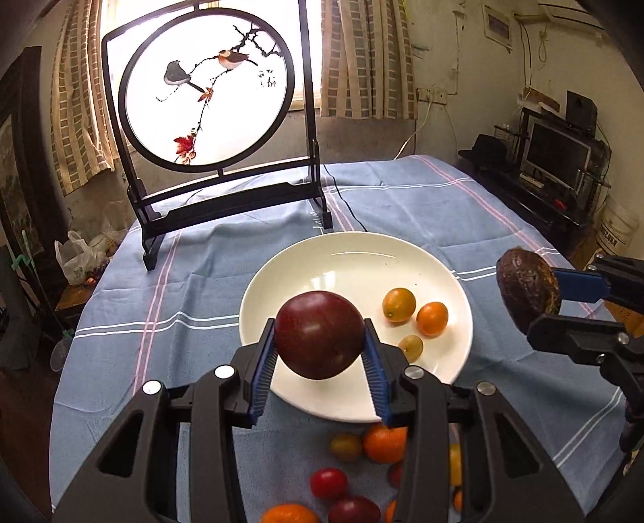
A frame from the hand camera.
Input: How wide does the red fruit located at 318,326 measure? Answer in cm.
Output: 3.9 centimetres
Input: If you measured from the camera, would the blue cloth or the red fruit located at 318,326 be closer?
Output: the red fruit
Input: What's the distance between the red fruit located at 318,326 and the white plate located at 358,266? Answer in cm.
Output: 24.9 centimetres
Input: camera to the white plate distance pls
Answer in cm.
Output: 33.8 centimetres
